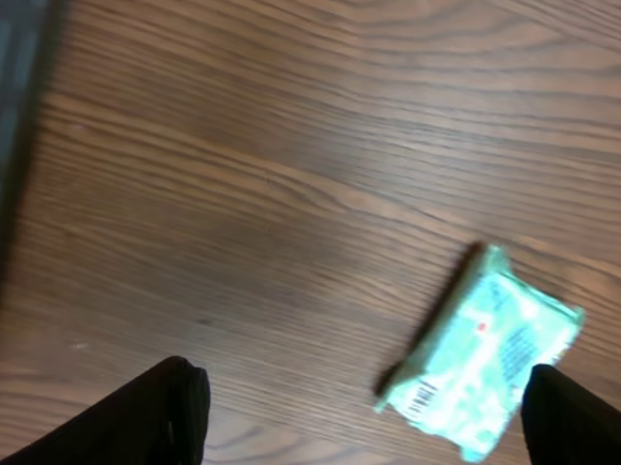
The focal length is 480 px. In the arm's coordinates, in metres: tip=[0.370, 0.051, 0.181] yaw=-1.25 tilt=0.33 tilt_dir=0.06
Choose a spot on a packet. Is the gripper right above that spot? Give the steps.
Packet: at (505, 328)
Where the gripper would land: (329, 231)
Error right in the image: about 0.100 m
Error up in the image: about -0.052 m
Image right, in the arm's axes = (cos(yaw), sin(yaw)) = (cos(-1.25), sin(-1.25)) = (0.315, -0.949)
Image up, in the arm's axes = (-sin(yaw), cos(yaw)) = (0.949, 0.315)
Move = error right * image right + error up * image up = 0.100 * (0.315, -0.949) + (-0.052) * (0.949, 0.315) = (-0.018, -0.111) m
New position = tip + move = (0.370, 0.051) + (-0.018, -0.111) = (0.352, -0.060) m
Distance to move = sqrt((-0.018)^2 + (-0.111)^2) = 0.112 m
Lined up (within 0.02 m)? 0.112 >= 0.02, so no
